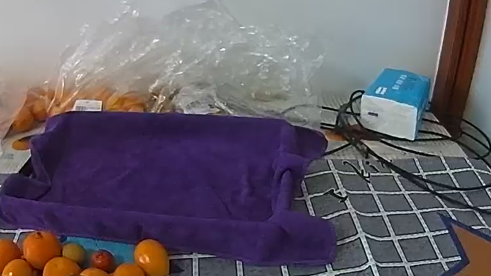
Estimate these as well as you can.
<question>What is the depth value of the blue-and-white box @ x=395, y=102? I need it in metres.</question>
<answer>0.559 m</answer>
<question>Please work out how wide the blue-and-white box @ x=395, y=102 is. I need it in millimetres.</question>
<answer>96 mm</answer>
